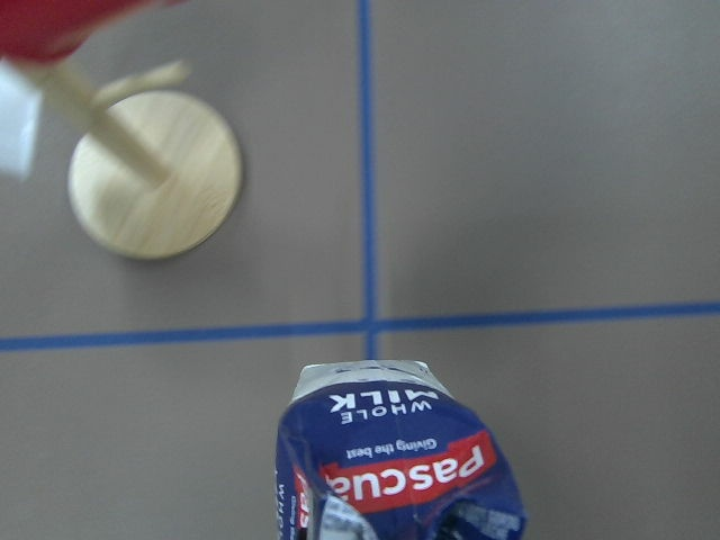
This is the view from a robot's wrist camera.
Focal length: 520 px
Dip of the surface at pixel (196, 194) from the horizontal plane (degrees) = 4
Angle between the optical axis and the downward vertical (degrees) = 6
